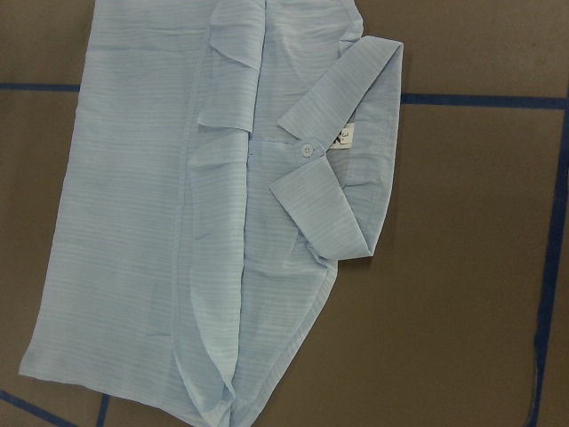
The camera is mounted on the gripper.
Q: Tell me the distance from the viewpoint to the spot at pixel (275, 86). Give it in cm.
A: 42.5 cm
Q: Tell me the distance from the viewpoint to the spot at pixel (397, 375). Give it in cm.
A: 34.2 cm
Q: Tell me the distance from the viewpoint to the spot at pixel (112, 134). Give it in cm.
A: 48.9 cm
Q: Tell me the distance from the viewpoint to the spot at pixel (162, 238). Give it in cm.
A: 44.4 cm
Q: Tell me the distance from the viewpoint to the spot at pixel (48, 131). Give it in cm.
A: 53.0 cm
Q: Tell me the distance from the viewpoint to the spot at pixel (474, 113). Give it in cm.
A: 35.3 cm
